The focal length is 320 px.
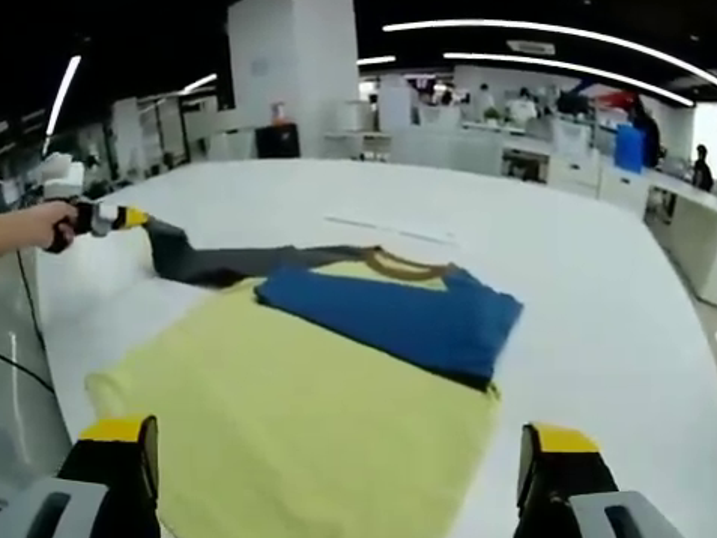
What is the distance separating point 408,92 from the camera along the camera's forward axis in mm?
2271

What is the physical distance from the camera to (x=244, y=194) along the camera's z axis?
90.3 cm

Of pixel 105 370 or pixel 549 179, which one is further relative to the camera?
pixel 549 179

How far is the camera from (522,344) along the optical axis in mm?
297

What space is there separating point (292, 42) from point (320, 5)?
0.658 meters

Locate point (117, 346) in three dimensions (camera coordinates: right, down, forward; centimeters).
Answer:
(-29.5, 9.5, 30.3)

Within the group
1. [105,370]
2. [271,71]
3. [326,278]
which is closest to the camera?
[105,370]

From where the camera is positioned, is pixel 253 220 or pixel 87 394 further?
pixel 253 220

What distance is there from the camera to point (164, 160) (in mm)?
4815

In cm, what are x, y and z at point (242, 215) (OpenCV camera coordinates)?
(-27.2, -12.8, 71.3)

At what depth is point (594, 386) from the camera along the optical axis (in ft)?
0.756

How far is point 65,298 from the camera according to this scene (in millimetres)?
407

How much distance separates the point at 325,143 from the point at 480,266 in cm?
285.8

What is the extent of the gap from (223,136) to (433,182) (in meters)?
1.465

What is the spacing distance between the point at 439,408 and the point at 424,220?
1.438 ft

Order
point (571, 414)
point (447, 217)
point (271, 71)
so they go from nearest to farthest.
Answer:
point (571, 414) → point (447, 217) → point (271, 71)

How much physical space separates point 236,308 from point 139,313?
15.7cm

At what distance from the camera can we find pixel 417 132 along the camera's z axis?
1.153 meters

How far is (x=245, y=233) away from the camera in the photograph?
606 millimetres

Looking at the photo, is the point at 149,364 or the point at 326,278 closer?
the point at 149,364

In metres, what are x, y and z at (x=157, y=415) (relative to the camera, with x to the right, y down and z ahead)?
(-0.180, 0.133, 0.225)

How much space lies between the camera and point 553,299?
0.361 m

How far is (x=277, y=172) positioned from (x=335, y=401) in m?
1.088
